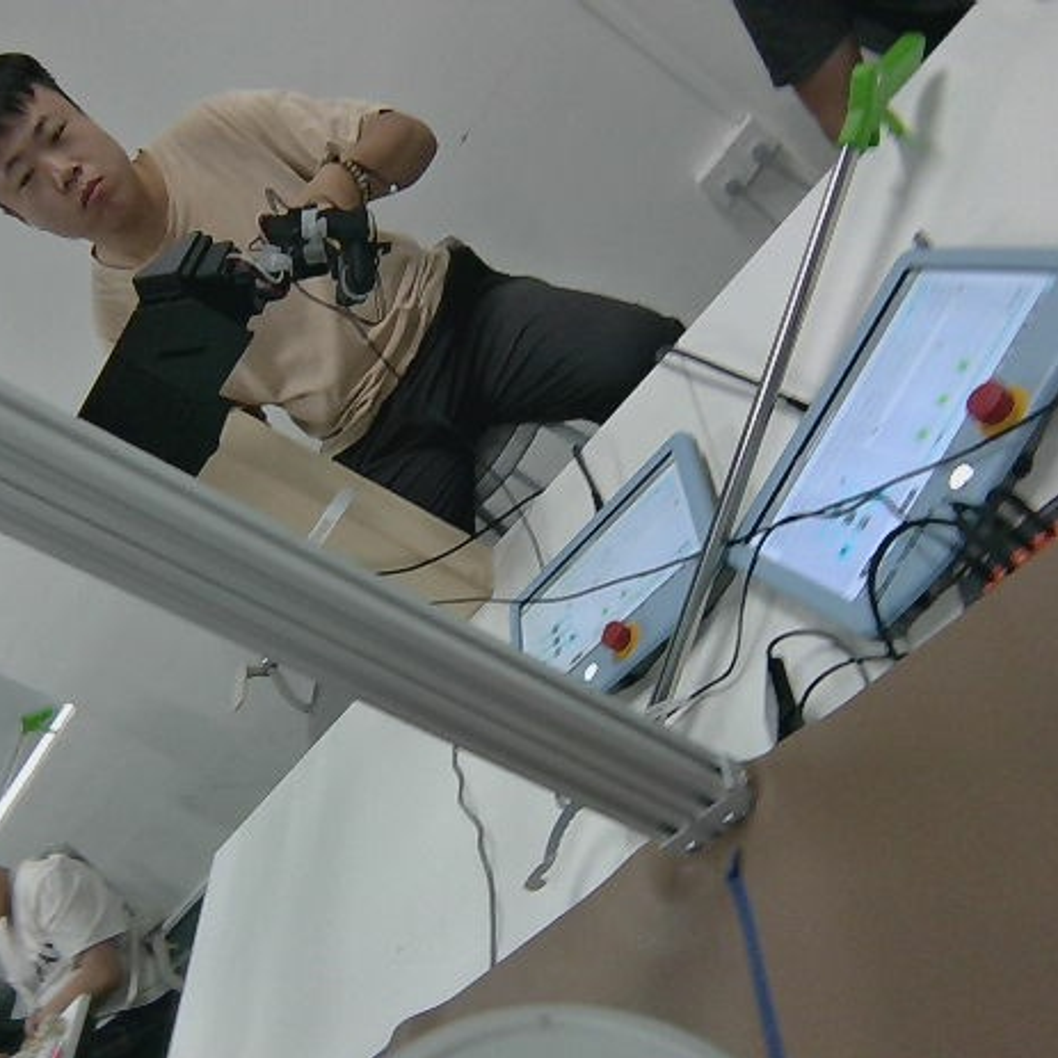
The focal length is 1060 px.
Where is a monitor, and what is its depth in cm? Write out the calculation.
Position in the image: (965, 321)
Opposite edges: (811, 609), (1026, 250)
Apparent span = sqrt((1026 - 811)^2 + (609 - 250)^2) = 418 px
Real span ≈ 29.7 cm
Distance = focal length * real span / apparent span = 1060 * 29.7 / 418 = 75.3 cm
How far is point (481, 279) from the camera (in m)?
1.696
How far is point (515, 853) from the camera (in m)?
1.031
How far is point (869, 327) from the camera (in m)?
0.872
